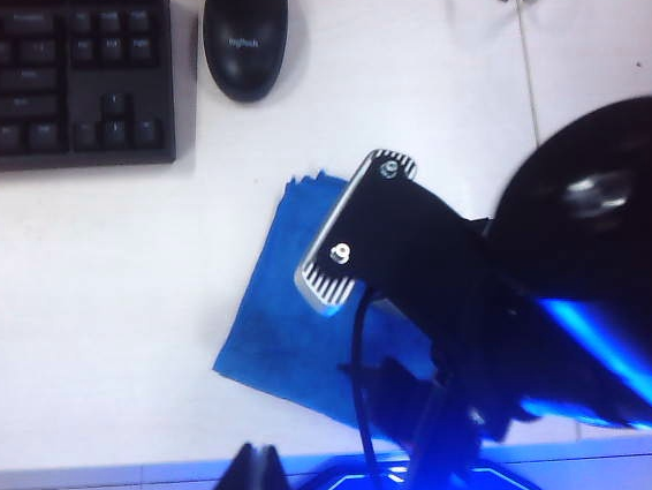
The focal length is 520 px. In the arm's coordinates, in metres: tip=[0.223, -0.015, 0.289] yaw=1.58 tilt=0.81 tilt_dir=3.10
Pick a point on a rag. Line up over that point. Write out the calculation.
Rag: at (277, 332)
Where the gripper would land: (269, 416)
Gap right in the image ≈ 0.002 m
Gap up in the image ≈ 0.054 m
Image right, in the arm's axes = (cos(yaw), sin(yaw)) = (cos(1.58), sin(1.58)) = (-0.009, 1.000)
Image up, in the arm's axes = (-sin(yaw), cos(yaw)) = (-1.000, -0.009)
Move = gap right · image right + gap up · image up = 0.002 · (-0.009, 1.000) + 0.054 · (-1.000, -0.009) = (-0.054, 0.002) m
Target = tip + move = (0.223, -0.015) + (-0.054, 0.002) = (0.169, -0.013) m
Distance to move = √((-0.054)² + 0.002²) = 0.054 m
Lined up already (within 0.02 m)? 0.054 ≥ 0.02, so no
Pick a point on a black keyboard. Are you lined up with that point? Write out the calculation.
Black keyboard: at (46, 69)
Where the gripper would land: (269, 416)
Gap right in the image ≈ -0.160 m
Gap up in the image ≈ 0.220 m
Image right, in the arm's axes = (cos(yaw), sin(yaw)) = (cos(1.58), sin(1.58)) = (-0.009, 1.000)
Image up, in the arm's axes = (-sin(yaw), cos(yaw)) = (-1.000, -0.009)
Move = gap right · image right + gap up · image up = -0.160 · (-0.009, 1.000) + 0.220 · (-1.000, -0.009) = (-0.219, -0.162) m
Target = tip + move = (0.223, -0.015) + (-0.219, -0.162) = (0.004, -0.177) m
Distance to move = √((-0.219)² + (-0.162)²) = 0.272 m
Lined up (within 0.02 m)? 0.272 ≥ 0.02, so no
